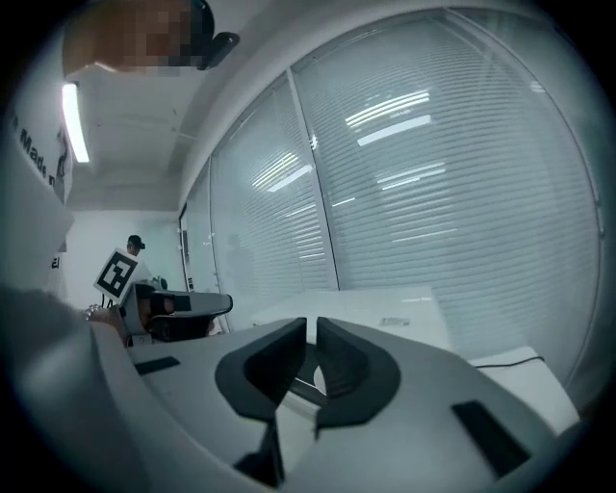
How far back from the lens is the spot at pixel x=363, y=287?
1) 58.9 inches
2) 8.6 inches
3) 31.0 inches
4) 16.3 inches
4) 16.3 inches
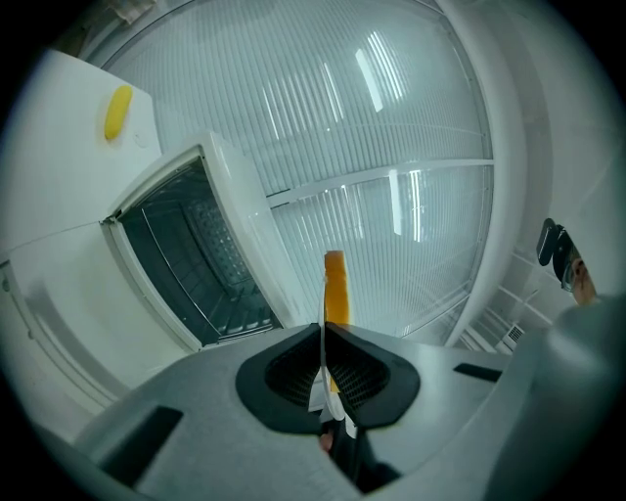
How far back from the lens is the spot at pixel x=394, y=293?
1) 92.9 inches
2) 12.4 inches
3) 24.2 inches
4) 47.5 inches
3) 24.2 inches
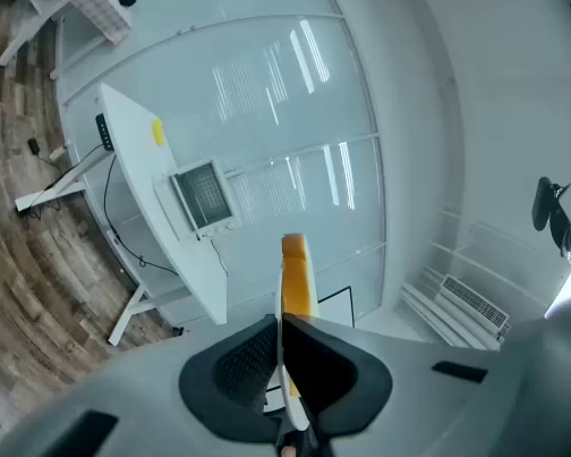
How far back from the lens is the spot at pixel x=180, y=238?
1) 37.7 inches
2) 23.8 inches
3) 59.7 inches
2) 23.8 inches
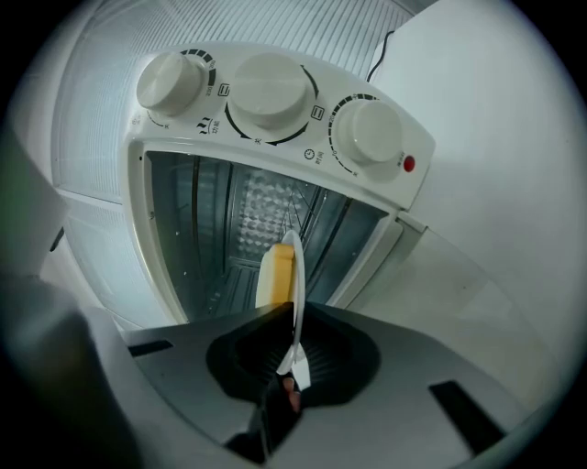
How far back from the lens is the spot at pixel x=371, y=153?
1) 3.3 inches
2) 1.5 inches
1) 3.3 inches
